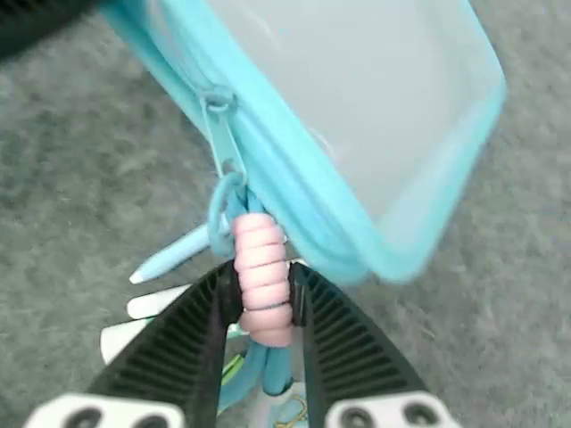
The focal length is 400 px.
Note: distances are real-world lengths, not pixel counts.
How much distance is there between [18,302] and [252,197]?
0.519 ft

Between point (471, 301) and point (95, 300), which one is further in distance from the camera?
point (471, 301)

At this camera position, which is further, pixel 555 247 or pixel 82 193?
pixel 555 247

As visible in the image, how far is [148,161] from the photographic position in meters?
0.22

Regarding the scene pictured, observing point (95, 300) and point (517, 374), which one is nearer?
point (95, 300)

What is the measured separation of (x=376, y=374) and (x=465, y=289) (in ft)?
0.62

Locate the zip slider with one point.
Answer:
[219,115]

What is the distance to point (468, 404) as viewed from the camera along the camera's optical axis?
257 mm

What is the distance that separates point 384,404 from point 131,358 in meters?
0.05

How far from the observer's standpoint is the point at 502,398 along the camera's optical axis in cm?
26.1

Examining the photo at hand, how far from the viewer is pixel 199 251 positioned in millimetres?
223

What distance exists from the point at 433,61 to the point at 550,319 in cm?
18.4

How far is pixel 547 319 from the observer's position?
0.871 feet

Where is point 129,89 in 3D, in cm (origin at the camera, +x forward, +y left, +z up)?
(21.4, 8.7, 6.6)

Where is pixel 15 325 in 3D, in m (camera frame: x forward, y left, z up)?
(0.207, 0.143, -0.057)

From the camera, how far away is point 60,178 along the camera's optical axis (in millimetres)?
210

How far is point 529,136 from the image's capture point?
0.26 m

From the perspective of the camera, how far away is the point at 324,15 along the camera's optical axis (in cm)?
23.0
